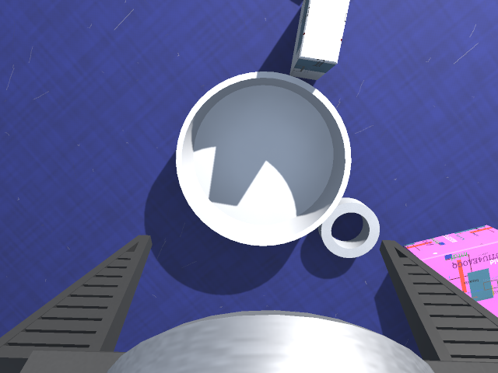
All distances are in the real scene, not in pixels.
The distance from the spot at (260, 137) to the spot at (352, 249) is 124 mm.
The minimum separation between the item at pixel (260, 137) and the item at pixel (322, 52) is 6 mm.
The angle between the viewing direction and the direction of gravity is 11°.
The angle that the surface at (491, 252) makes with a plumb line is 90°.
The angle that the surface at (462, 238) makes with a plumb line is 0°.
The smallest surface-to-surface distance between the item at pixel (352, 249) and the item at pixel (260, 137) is 5 mm.
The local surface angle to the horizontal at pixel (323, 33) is 0°.
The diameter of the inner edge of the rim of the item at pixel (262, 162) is 123 mm.
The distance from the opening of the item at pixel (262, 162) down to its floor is 39 mm.
